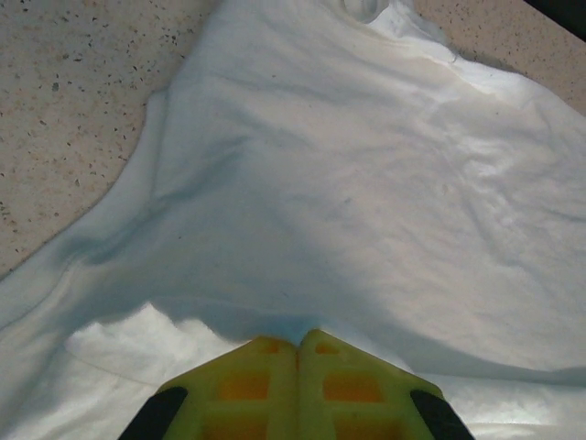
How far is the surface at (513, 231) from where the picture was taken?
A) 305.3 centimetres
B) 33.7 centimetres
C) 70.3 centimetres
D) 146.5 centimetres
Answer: B) 33.7 centimetres
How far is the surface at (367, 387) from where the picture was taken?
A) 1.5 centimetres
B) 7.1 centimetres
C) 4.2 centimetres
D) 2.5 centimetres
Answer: B) 7.1 centimetres
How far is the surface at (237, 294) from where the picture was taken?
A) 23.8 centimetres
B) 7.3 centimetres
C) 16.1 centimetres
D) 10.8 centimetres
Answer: A) 23.8 centimetres
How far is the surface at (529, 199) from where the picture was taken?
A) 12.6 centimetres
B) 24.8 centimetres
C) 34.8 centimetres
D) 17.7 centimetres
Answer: C) 34.8 centimetres
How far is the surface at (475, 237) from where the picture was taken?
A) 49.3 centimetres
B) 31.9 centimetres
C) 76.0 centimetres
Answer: B) 31.9 centimetres
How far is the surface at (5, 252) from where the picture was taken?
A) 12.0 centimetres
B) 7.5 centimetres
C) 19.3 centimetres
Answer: C) 19.3 centimetres
